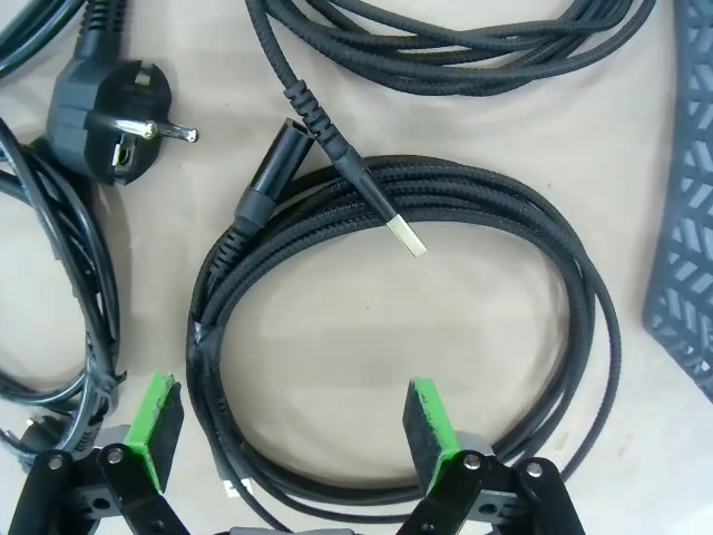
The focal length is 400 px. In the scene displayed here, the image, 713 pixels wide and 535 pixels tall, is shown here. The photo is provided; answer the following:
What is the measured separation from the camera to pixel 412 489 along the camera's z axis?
0.599 ft

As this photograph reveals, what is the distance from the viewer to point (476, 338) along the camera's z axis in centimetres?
15.7

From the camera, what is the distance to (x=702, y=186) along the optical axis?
0.117m

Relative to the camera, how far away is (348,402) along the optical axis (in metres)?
0.165

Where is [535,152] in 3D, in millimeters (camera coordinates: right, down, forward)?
(63, -45, 130)

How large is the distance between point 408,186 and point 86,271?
0.109 metres

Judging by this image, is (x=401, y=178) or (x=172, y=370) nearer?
(x=401, y=178)

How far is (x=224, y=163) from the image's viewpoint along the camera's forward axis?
12.5 cm

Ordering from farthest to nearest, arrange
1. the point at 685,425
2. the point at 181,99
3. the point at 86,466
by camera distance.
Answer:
the point at 685,425, the point at 181,99, the point at 86,466

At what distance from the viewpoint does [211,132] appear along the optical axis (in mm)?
120

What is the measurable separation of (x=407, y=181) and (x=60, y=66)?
0.132 m

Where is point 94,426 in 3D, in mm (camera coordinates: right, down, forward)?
(-113, 64, 141)

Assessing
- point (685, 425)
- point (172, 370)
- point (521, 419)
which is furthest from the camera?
point (685, 425)

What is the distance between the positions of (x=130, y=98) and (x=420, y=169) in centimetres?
8.7

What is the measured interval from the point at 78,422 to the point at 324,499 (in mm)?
120

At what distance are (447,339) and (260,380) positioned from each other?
3.02 inches

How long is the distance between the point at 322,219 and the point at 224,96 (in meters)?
0.052

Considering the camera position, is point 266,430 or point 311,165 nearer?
point 311,165

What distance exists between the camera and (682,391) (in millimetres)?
187

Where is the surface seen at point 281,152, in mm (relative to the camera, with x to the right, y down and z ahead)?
(-20, -34, 104)

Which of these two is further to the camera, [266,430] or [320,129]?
[266,430]

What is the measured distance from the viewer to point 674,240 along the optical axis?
5.39 inches

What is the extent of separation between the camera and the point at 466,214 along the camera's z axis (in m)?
0.121
